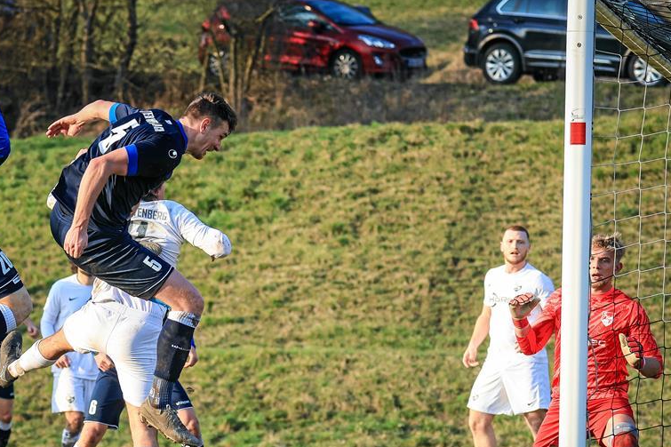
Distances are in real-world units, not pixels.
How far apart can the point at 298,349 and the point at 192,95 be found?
18.9m

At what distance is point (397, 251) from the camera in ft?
128

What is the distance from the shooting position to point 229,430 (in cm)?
3005

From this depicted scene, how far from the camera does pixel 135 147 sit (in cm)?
1115

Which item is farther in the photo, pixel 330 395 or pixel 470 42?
pixel 470 42

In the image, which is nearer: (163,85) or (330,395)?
(330,395)

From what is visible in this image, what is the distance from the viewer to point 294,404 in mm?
30714

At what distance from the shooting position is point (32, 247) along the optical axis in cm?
4119

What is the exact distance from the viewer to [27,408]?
31.6 m

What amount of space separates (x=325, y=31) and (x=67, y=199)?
39506mm

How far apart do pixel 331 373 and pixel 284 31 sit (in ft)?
64.9

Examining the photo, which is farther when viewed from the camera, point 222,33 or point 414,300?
point 222,33

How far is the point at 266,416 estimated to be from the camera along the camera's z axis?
30.4 m

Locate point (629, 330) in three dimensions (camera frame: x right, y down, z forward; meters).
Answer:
(1.81, 0.66, 12.67)

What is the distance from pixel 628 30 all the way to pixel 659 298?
23.6 meters

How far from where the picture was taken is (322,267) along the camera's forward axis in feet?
127

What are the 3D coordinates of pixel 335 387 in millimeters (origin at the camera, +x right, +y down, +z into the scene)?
(1, 2500, 31208)

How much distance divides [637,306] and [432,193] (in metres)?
28.9

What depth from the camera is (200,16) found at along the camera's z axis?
169 ft

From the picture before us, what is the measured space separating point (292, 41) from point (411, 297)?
15700 mm

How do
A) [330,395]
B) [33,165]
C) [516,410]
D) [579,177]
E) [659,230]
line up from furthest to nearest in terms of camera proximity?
[33,165] > [659,230] > [330,395] > [516,410] > [579,177]

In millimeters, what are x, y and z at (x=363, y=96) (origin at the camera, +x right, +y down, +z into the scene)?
(673, -3112, 50435)

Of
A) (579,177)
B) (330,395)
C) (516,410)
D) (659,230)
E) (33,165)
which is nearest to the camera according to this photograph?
(579,177)
